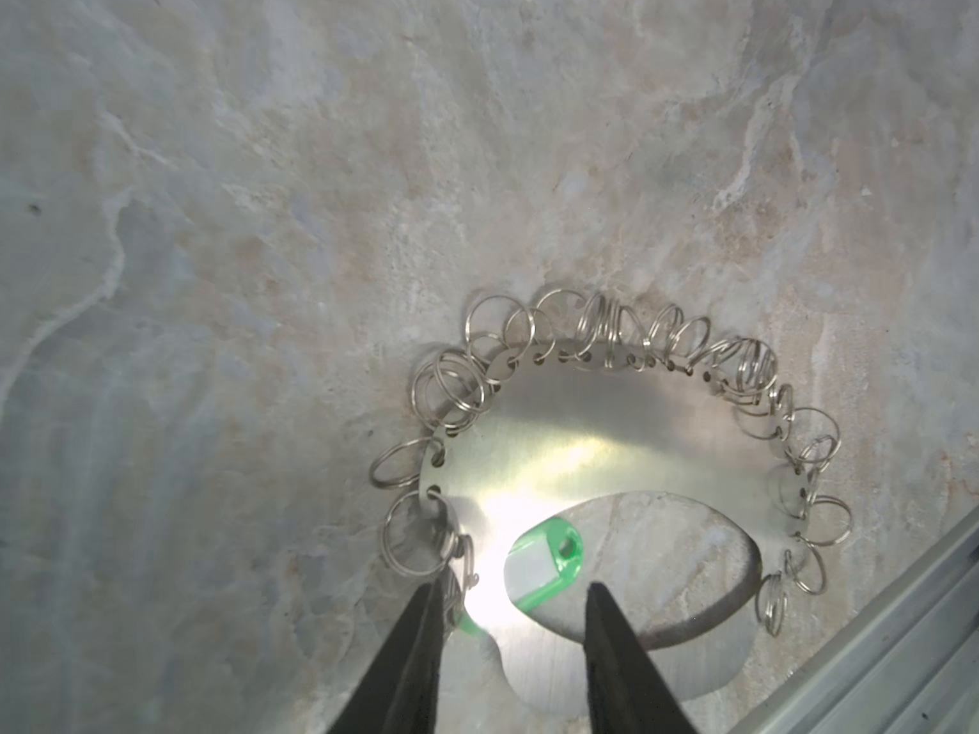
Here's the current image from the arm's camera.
Query: Say the depth of the green key seen at [550, 566]. I need it in cm.
Result: Estimated at 14.9 cm.
Query: Say whether the arm needs to shift left or right to align with the green key seen at [550, 566].
Result: Right.
